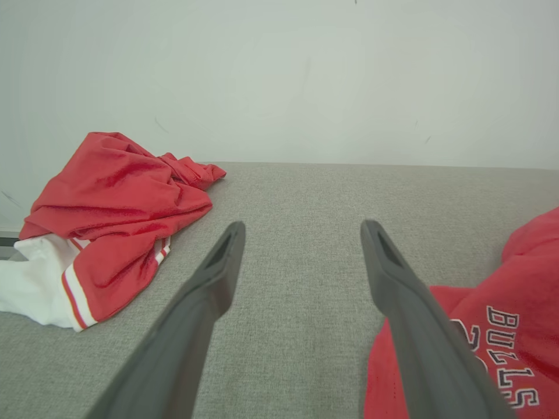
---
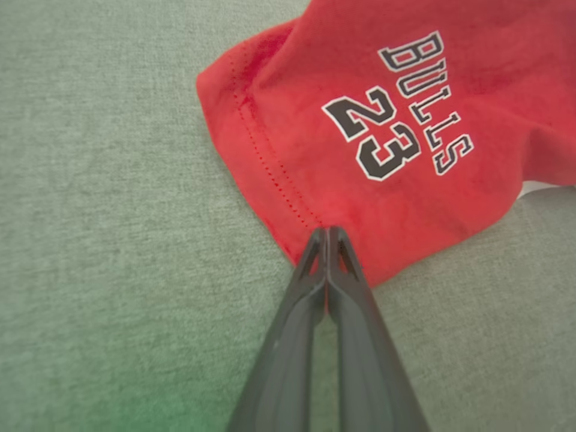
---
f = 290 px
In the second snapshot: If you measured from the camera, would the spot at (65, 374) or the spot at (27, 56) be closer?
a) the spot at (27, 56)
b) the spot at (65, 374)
b) the spot at (65, 374)
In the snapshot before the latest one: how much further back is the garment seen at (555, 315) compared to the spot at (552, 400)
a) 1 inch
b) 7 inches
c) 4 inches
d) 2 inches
a) 1 inch
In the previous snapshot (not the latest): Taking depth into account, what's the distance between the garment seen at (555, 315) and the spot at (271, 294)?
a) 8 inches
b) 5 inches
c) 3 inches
a) 8 inches
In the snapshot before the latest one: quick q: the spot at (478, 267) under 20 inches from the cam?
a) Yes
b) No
a) Yes
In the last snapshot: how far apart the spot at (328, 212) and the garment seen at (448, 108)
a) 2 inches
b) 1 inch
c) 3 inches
c) 3 inches
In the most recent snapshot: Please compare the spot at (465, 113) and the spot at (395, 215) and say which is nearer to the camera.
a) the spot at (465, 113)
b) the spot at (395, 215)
b) the spot at (395, 215)
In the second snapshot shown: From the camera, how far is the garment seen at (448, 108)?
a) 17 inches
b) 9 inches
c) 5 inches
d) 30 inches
c) 5 inches
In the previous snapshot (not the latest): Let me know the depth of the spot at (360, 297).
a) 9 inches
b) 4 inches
a) 9 inches
